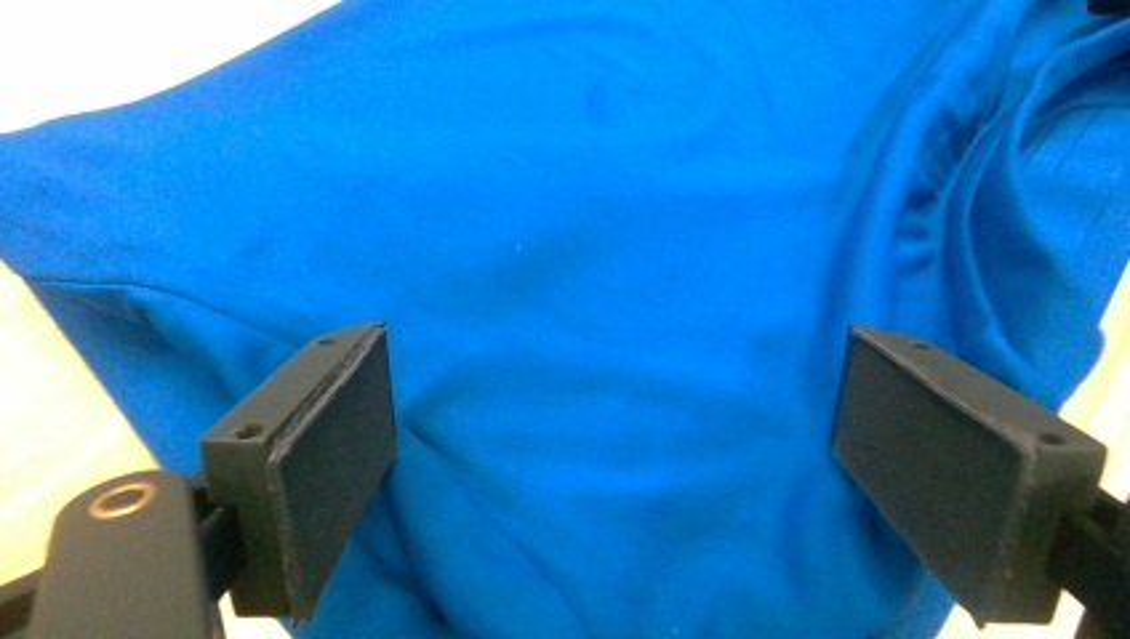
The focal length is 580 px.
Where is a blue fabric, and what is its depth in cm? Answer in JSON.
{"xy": [624, 190], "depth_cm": 13.6}
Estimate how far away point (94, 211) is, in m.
0.122
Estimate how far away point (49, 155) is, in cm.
13.1
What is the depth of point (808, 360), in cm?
10.7
